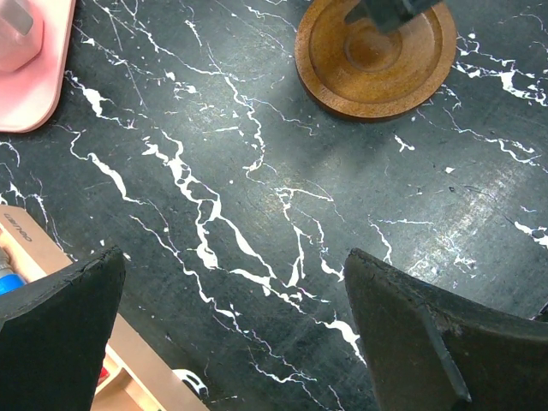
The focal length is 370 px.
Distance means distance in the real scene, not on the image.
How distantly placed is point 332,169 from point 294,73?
8.0 centimetres

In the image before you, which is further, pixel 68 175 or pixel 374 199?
pixel 68 175

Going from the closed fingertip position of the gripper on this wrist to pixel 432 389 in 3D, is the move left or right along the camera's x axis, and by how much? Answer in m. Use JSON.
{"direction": "right", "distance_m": 0.052}

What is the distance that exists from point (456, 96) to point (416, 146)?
0.148ft

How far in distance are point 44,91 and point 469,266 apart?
351 millimetres

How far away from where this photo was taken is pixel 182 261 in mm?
270

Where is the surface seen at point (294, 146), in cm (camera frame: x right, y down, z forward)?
(1.5, -4.3, 27.4)

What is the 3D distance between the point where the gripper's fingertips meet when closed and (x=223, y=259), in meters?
0.123

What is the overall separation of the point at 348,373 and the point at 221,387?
88mm

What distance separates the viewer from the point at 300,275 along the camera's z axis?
0.859ft

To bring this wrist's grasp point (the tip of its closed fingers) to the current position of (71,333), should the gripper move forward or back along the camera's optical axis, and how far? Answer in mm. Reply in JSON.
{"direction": "back", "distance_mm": 53}

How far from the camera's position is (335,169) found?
0.884 ft

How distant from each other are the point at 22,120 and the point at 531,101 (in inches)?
15.16

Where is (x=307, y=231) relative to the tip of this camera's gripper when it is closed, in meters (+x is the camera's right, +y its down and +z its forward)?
(0.040, -0.001, 0.117)

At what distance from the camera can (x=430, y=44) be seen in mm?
266

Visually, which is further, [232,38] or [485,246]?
[232,38]

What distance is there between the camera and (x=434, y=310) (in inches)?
3.42

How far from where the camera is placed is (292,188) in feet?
0.887

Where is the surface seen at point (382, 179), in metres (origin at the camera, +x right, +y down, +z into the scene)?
(0.075, -0.018, 0.266)

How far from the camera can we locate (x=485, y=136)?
26.4 centimetres

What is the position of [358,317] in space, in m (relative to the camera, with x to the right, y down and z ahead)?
(0.030, 0.040, 0.136)

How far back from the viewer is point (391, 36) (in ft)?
0.887

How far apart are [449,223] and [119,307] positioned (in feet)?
0.795

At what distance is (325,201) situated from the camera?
0.267 meters
